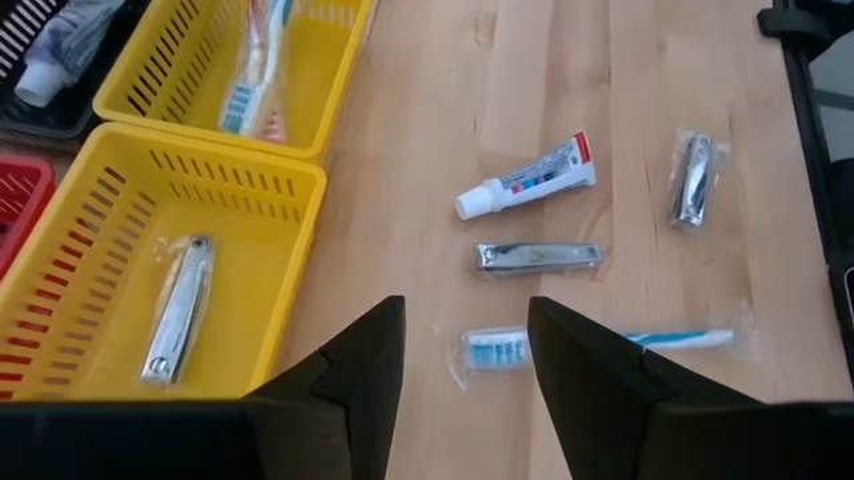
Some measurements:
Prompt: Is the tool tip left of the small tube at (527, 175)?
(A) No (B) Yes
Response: B

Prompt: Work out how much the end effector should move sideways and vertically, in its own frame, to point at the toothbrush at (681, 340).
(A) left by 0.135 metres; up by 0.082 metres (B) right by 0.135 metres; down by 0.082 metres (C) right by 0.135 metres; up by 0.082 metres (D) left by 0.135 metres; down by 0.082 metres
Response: B

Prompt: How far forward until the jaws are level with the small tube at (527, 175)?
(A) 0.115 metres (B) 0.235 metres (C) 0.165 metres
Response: C

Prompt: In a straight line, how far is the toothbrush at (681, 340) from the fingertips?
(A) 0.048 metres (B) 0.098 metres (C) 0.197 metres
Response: C

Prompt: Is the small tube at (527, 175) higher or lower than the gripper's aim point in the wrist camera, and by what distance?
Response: up by 0.005 metres

